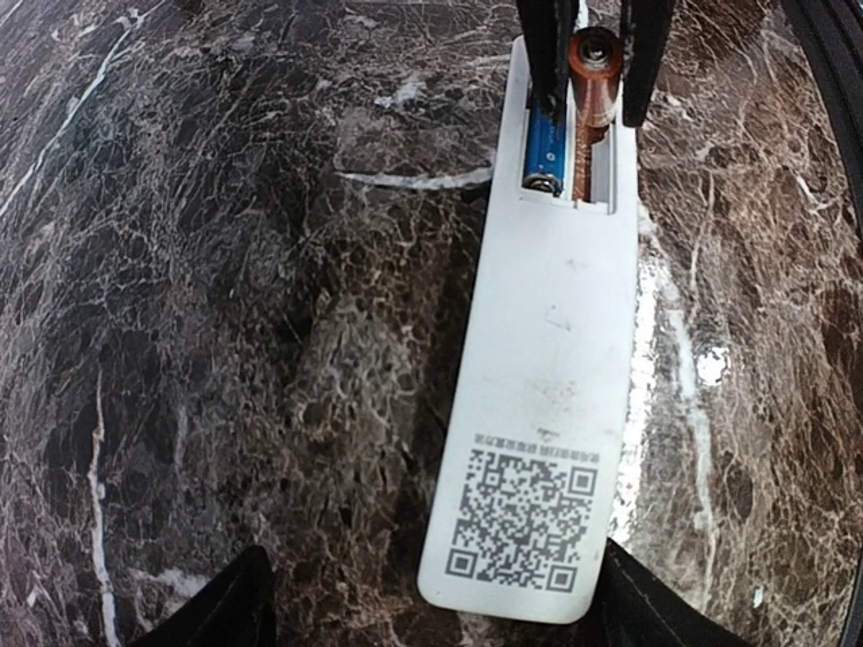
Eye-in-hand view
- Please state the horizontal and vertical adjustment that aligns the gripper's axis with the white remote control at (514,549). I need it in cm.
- Right by 1.5 centimeters and up by 1.7 centimeters.
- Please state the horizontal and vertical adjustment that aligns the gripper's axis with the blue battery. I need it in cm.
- Right by 2.7 centimeters and up by 8.6 centimeters.
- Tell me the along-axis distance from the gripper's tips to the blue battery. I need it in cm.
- 4.8 centimeters.
